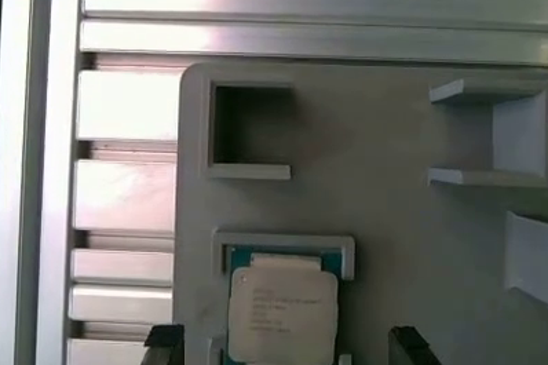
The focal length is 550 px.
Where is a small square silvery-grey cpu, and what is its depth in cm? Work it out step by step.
Location: (284, 298)
Opposite edges: (229, 316), (336, 316)
Span in the image = 336 - 229 = 107 px
Real span ~ 4.3 cm
Depth = focal length * real span / span in the image = 550 * 4.3 / 107 = 22.1 cm
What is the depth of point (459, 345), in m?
0.23
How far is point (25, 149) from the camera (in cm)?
24.4
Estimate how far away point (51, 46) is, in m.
0.25
